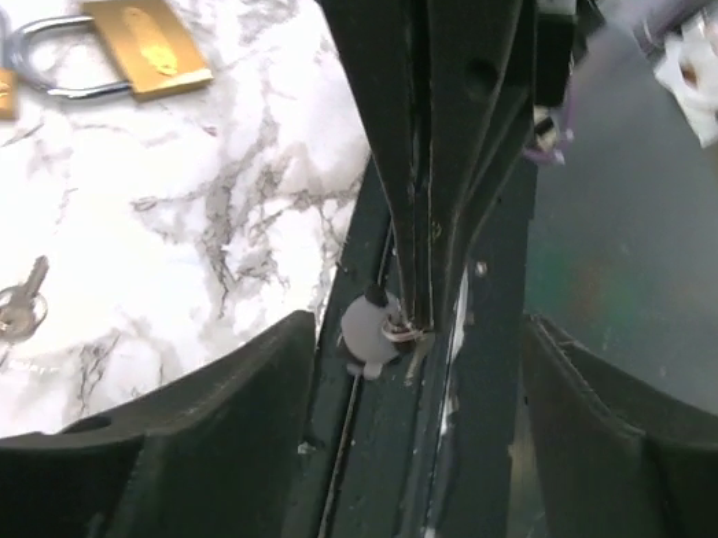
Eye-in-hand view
- Suppose a half-photo thumbnail must include the smaller padlock at (6, 77). Which half, left or right, should it show?
= left
- Moving the key at (21, 309) away from the photo's centre by pushing: which side is the pusher on, left or right?
= right
- If I flick the smaller padlock at (6, 77) sideways toward whichever left-or-right border of the image is farthest, does it go right or left?
= right
